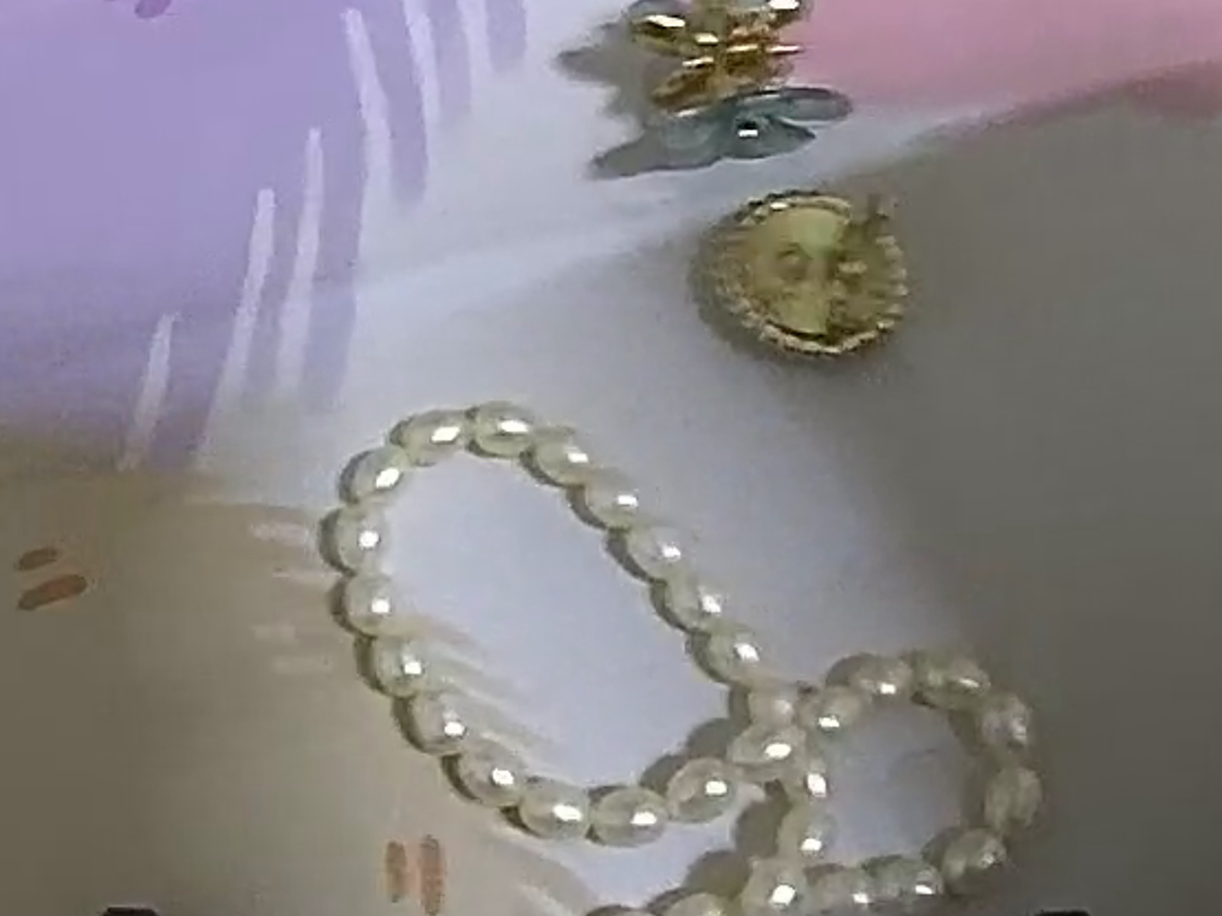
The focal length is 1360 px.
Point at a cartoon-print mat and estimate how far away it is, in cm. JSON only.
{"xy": [60, 135], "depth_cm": 14.5}
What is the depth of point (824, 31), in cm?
14.8
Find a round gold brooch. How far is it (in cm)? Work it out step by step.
Pixel: (802, 278)
Edge pixels: (692, 276), (908, 276)
Apparent size = 908 - 692 = 216 px
Actual size ≈ 2.3 cm
Distance from the camera = focal length · actual size / apparent size = 1360 · 2.3 / 216 = 14.5 cm
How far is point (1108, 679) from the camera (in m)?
0.129
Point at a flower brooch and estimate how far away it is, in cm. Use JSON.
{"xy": [721, 69], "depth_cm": 13.5}
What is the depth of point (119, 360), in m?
0.138
